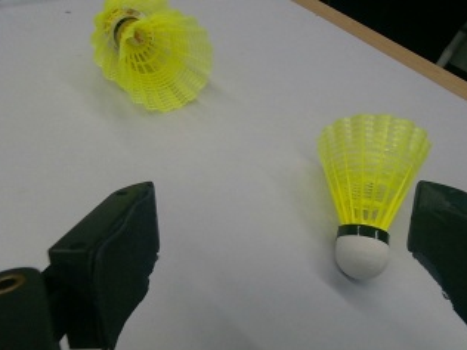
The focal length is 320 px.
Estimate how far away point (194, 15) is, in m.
0.325
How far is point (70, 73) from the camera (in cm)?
23.1
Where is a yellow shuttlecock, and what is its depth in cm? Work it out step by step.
Position in the image: (374, 146)
Opposite edges: (335, 245), (384, 115)
Span in the image = sqrt((384 - 335)^2 + (245 - 115)^2) = 139 px
Real span: about 7.2 cm
Distance = focal length * real span / span in the image = 320 * 7.2 / 139 = 16.6 cm
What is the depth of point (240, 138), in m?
0.222
